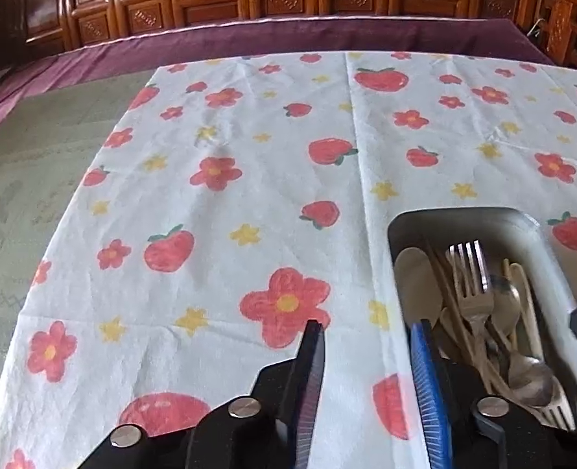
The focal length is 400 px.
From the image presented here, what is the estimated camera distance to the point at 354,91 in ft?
1.69

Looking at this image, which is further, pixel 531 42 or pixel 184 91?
pixel 531 42

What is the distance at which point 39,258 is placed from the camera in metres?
0.37

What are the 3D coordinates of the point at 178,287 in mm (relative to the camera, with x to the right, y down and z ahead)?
(-93, 44, 323)

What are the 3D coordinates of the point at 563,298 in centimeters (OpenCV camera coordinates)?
(18.4, 4.5, 22.1)

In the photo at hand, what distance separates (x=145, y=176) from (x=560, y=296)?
419 millimetres

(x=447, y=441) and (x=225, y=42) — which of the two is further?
(x=225, y=42)

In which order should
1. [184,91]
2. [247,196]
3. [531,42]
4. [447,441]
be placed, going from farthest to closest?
[531,42] → [184,91] → [247,196] → [447,441]

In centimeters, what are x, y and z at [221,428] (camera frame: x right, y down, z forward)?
(-1.6, 4.0, 7.6)

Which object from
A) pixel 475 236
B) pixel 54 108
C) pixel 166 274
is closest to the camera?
pixel 475 236

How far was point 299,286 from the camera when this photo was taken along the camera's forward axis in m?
0.31

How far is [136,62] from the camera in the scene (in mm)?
977

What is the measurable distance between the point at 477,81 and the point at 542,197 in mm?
267

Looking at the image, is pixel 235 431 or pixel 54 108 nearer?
pixel 235 431

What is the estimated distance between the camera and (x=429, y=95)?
1.633 ft

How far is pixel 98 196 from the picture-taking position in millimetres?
418

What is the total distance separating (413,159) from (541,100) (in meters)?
0.28

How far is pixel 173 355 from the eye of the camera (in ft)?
0.93

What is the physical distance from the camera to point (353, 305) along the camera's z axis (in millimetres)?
294

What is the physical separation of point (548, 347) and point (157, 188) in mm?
398

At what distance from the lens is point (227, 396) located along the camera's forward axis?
0.843 ft

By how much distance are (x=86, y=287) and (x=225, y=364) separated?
0.526ft

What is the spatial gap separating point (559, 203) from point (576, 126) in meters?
0.20
